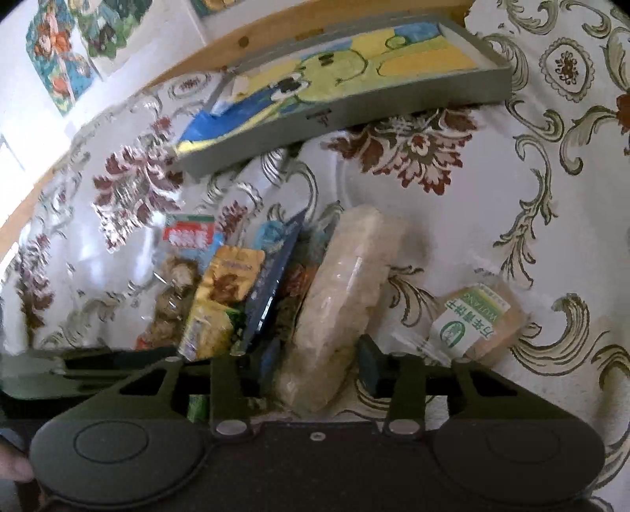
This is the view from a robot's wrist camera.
Please compare the yellow packet seen at (212, 315) and the spot at pixel (346, 75) and say which is nearer to the camera.
Answer:
the yellow packet seen at (212, 315)
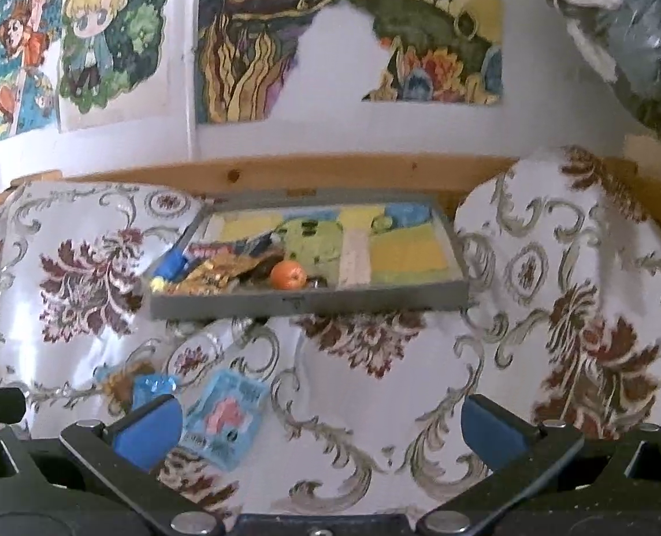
Please compare the spot at pixel (542, 360) and the spot at pixel (375, 109) and say which is nearer to the camera.
Answer:
the spot at pixel (542, 360)
